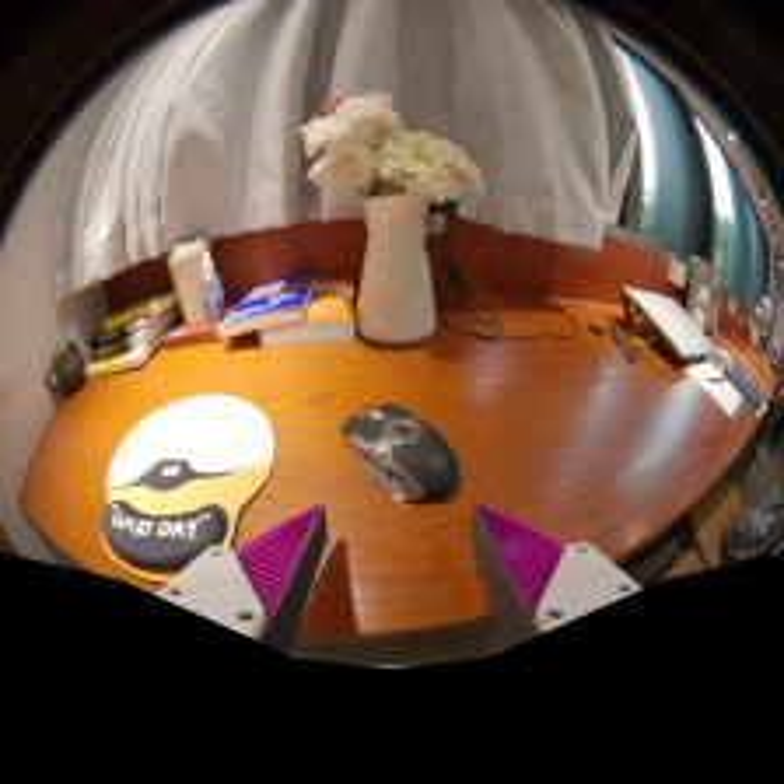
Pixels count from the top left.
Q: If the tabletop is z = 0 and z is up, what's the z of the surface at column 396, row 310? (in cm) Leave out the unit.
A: 5.3
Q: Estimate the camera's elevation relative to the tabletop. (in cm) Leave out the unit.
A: 21.4
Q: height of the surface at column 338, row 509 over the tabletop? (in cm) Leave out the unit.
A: 0.0
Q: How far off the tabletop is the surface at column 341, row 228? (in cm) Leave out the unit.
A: 15.4
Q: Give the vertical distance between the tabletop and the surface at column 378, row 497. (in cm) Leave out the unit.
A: 0.0
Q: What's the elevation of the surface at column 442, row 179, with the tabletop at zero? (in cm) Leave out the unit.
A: 24.1
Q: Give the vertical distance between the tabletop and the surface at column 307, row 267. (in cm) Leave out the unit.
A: 7.4
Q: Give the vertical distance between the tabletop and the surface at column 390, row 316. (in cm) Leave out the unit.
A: 4.4
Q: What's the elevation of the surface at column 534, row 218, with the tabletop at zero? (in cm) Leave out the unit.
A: 20.3
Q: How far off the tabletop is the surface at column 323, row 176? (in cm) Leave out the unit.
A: 25.2
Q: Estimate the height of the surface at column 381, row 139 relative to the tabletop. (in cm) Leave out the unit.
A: 29.6
